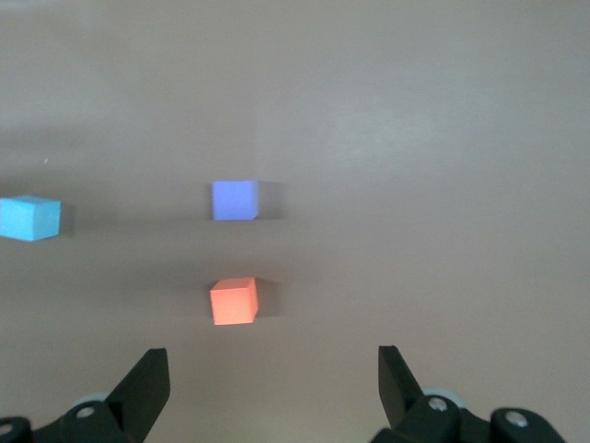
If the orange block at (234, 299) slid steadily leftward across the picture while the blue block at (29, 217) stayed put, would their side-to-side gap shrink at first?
yes

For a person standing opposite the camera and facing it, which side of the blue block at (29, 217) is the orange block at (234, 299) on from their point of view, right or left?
left

